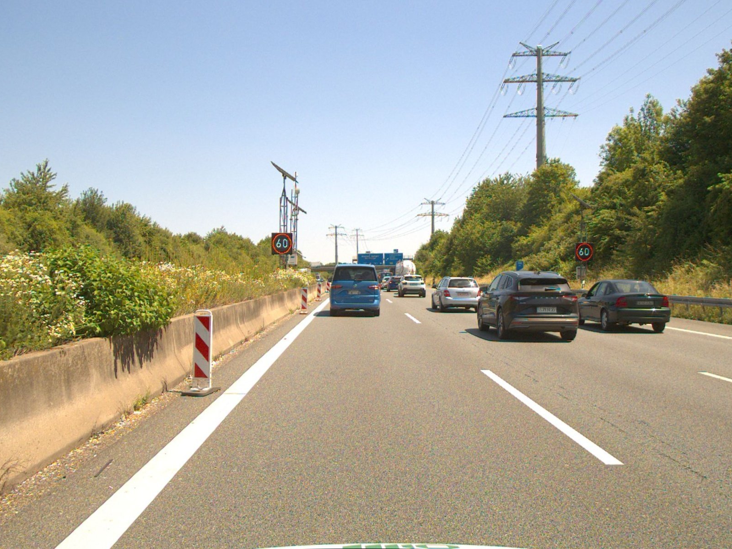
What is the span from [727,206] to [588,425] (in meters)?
33.9

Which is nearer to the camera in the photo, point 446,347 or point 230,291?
point 446,347

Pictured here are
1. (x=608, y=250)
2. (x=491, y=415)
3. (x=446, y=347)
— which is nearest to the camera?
(x=491, y=415)

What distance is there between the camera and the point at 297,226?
4492 centimetres

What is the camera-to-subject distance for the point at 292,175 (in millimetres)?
39192

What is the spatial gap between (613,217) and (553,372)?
43.7m

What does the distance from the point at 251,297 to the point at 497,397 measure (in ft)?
38.3

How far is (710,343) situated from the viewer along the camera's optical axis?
651 inches

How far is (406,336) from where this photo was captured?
61.0 feet

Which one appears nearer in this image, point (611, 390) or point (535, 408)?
point (535, 408)

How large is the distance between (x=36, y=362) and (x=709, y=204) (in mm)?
39476

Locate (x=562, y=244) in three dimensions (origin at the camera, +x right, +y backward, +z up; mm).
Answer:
(15885, -59815, 2335)

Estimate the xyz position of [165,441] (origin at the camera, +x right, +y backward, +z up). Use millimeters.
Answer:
(-1826, -6724, -1448)

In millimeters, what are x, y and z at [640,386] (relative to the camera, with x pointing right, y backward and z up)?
(3769, -10176, -1466)

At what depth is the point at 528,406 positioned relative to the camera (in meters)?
8.66

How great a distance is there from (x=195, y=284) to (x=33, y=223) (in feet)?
181

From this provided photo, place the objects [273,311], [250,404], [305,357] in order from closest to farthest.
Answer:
[250,404], [305,357], [273,311]

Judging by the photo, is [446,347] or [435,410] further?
[446,347]

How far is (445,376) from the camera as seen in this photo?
1108 centimetres

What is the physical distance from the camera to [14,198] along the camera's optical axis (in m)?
65.0

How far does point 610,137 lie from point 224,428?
209ft

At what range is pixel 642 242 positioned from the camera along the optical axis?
44131 mm

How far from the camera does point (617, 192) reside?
5639 cm
